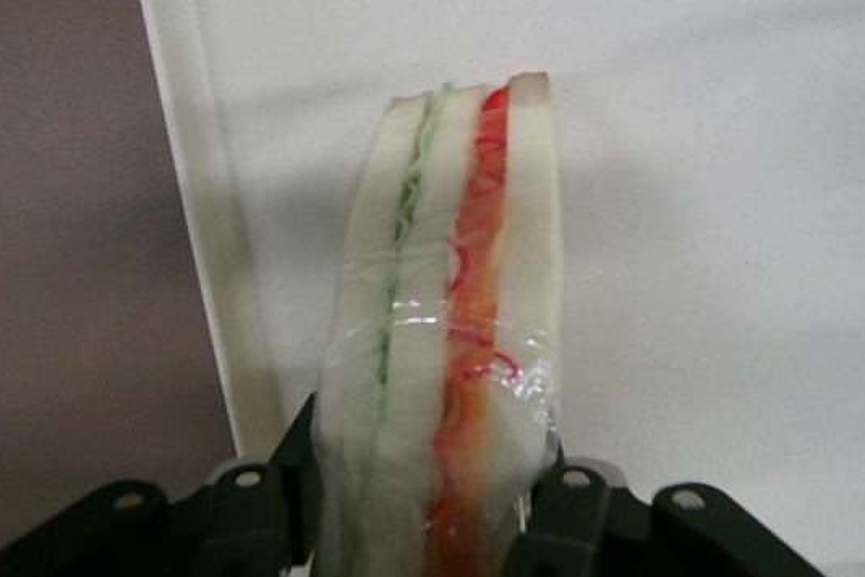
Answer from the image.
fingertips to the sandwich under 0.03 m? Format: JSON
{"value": false}
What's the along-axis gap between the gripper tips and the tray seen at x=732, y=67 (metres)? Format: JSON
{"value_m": 0.030}
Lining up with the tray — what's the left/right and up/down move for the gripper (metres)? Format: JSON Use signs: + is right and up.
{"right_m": 0.085, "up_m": 0.092}
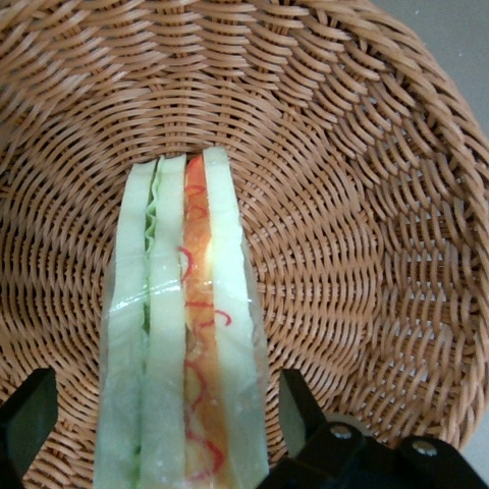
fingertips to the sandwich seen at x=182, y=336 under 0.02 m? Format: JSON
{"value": false}
